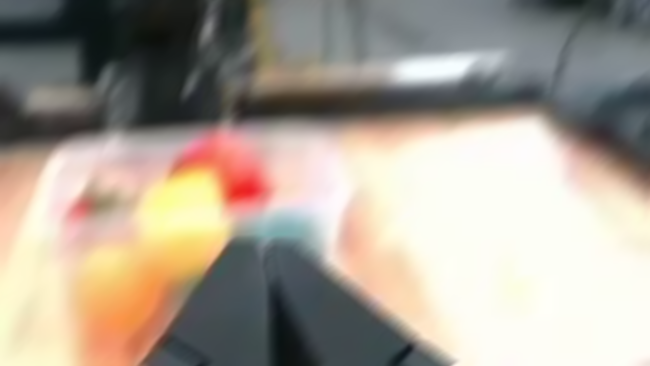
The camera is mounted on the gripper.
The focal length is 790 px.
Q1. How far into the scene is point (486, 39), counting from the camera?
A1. Around 4559 mm

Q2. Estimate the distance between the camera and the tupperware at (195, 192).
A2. Around 418 mm

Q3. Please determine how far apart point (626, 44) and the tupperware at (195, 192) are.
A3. Around 4379 mm

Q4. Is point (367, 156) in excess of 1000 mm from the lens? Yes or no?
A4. No

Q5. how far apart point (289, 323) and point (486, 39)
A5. Around 4634 mm

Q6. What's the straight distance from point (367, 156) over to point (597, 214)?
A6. Around 194 mm

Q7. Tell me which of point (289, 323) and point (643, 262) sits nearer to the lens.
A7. Point (289, 323)

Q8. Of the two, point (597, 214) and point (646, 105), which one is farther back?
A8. Point (646, 105)

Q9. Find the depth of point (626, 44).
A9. Around 4407 mm

